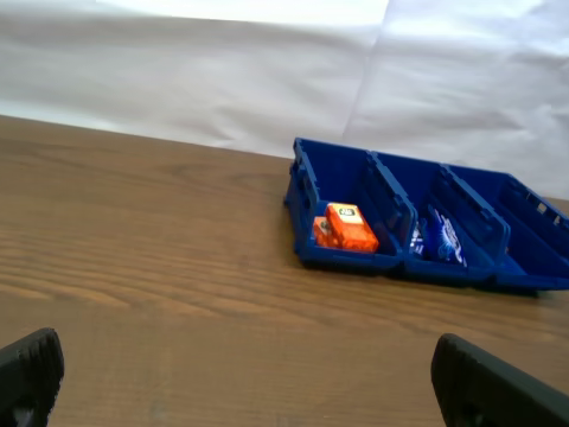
**Question:** Depth-wise, the point at x=251, y=294 or the point at x=104, y=368: which comes first? Answer in a sentence.
**Answer:** Of the point at x=251, y=294 and the point at x=104, y=368, the one in front from the camera's view is the point at x=104, y=368.

**Question:** Tell me whether the point at x=497, y=27 is closer to the camera than the point at x=404, y=387. Write 1 for yes and 0 for no.
**Answer:** 0

**Question:** Which lies at the greater depth: the point at x=543, y=67 or the point at x=410, y=327? Answer in a sentence.
**Answer:** Between the point at x=543, y=67 and the point at x=410, y=327, the greater distance from the camera belongs to the point at x=543, y=67.

**Question:** The point at x=104, y=368 from the point at x=497, y=27, distance, in inches? No need to be exact. Answer in a sentence.
**Answer:** Taking depth into account, the point at x=104, y=368 and the point at x=497, y=27 are 25 inches apart.

**Question:** Could you tell me how far apart the point at x=479, y=320 and the point at x=251, y=294 really are, in inches? No need to be exact. Answer in a sentence.
**Answer:** The 3D distance between the point at x=479, y=320 and the point at x=251, y=294 comes to 9 inches.

**Question:** please estimate depth for the point at x=479, y=320
I need it in inches. No need to be exact. Answer in a sentence.
**Answer:** The range from the camera to the point at x=479, y=320 is 16 inches.

**Question:** How far does the point at x=410, y=327 sit from the point at x=404, y=387, in inches? No need to be exact. Answer in a sentence.
**Answer:** The point at x=404, y=387 and the point at x=410, y=327 are 3 inches apart.

